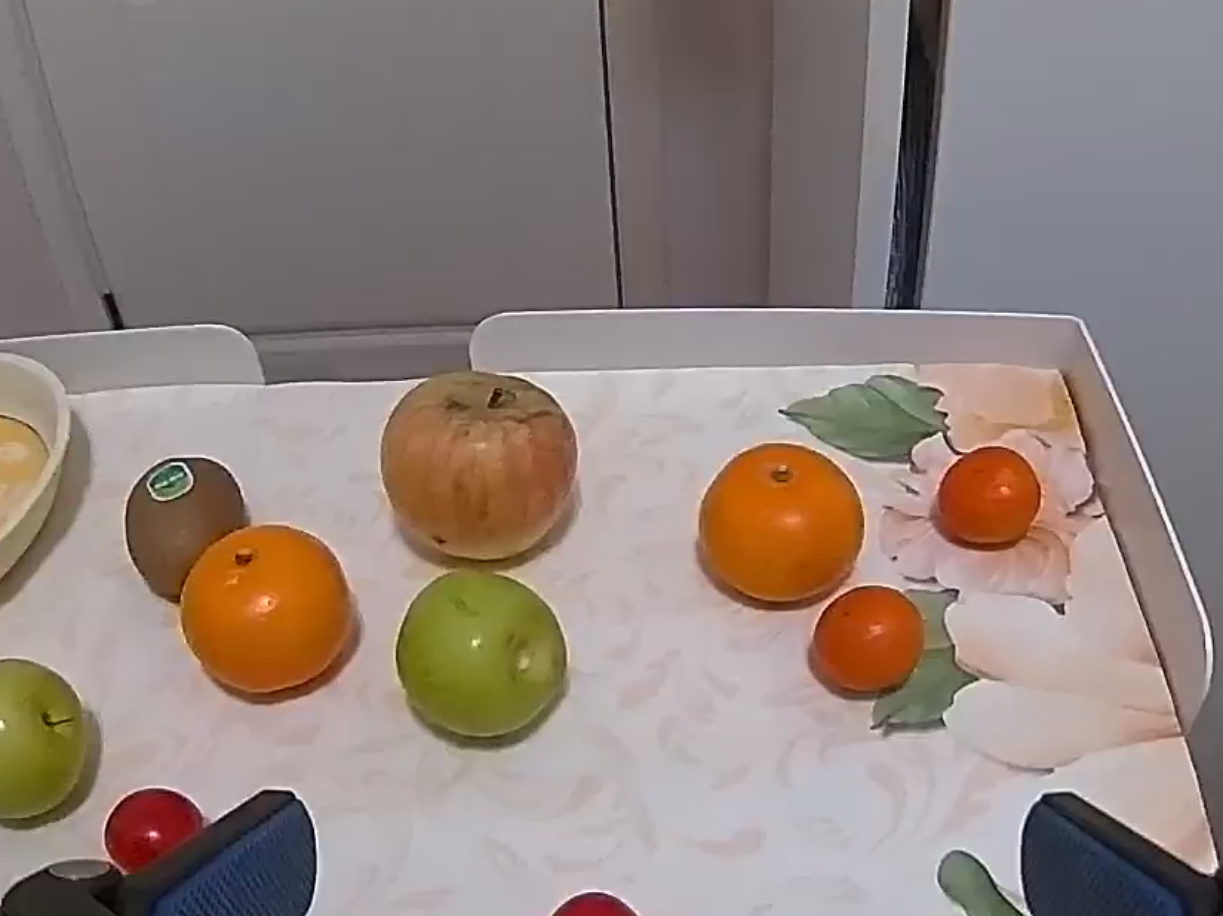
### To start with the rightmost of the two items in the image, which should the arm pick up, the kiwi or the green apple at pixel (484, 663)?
The green apple.

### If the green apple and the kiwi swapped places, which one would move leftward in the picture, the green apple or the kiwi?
The green apple.

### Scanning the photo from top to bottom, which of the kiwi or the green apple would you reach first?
The kiwi.

